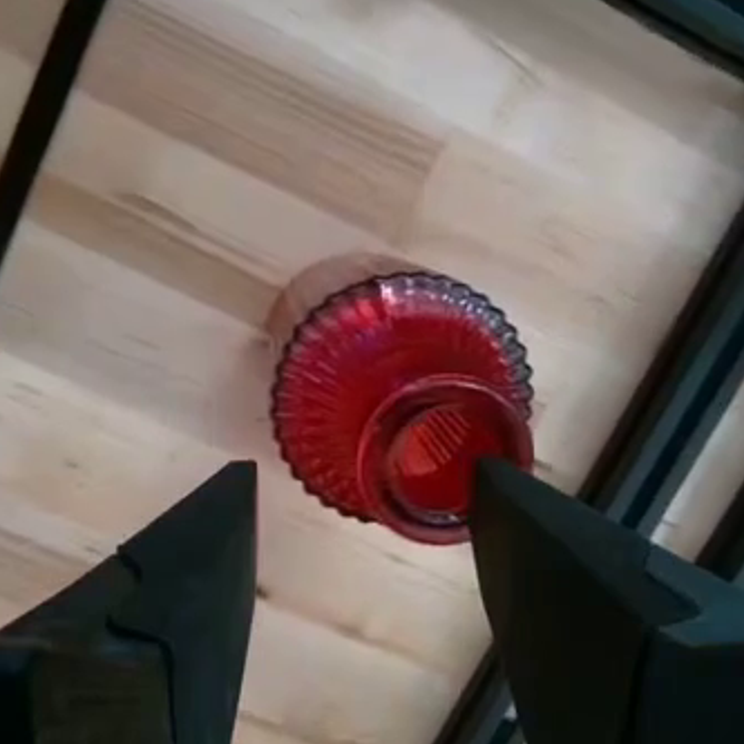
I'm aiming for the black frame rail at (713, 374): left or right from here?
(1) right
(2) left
1
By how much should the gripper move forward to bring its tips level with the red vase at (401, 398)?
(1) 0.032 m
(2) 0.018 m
2
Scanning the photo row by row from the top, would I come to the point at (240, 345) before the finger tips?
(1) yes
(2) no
1
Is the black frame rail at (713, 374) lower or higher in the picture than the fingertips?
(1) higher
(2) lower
1
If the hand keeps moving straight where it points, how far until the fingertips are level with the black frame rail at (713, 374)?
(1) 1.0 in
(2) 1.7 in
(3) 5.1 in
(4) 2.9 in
3
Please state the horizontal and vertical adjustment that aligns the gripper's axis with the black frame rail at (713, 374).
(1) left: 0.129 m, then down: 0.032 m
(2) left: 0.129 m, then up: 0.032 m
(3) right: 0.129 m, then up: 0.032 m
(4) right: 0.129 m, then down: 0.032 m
4
